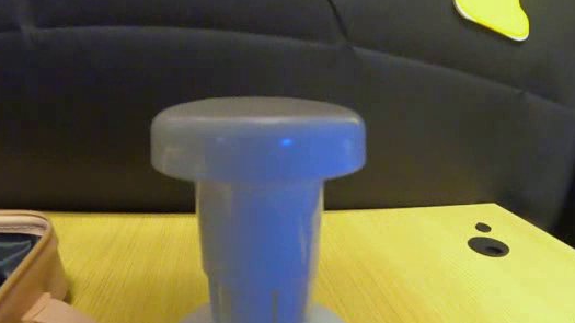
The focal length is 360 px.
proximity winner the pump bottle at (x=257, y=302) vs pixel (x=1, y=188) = The pump bottle at (x=257, y=302).
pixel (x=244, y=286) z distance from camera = 6.5 cm.
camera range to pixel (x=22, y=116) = 30.6 cm.
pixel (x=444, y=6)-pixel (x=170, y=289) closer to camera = Pixel (x=170, y=289).
